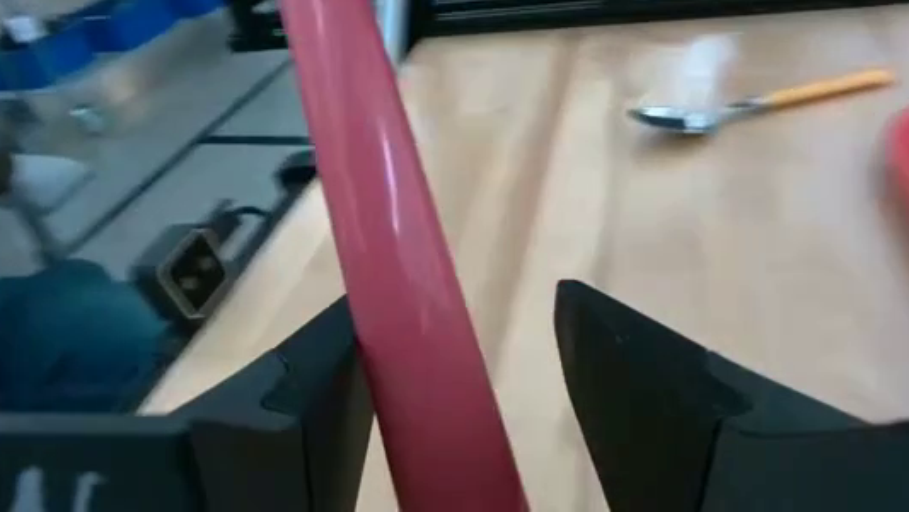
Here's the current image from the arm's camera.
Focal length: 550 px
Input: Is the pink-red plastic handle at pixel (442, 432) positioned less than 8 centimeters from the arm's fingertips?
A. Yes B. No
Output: A
